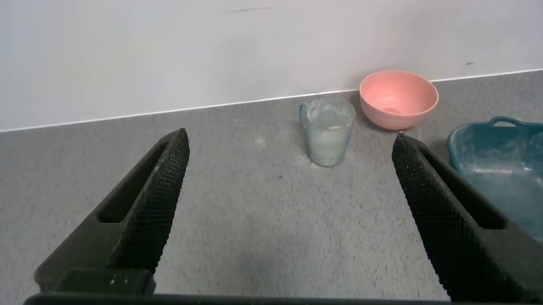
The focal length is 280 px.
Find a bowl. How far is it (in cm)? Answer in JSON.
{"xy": [398, 98], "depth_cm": 58.6}
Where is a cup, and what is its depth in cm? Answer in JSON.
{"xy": [327, 131], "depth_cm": 45.2}
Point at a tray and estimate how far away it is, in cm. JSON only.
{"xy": [501, 161], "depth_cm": 47.5}
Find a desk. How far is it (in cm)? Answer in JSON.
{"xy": [255, 195], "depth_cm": 49.8}
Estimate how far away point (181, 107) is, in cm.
68.2
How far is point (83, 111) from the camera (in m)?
0.68
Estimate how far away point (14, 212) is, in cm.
52.2
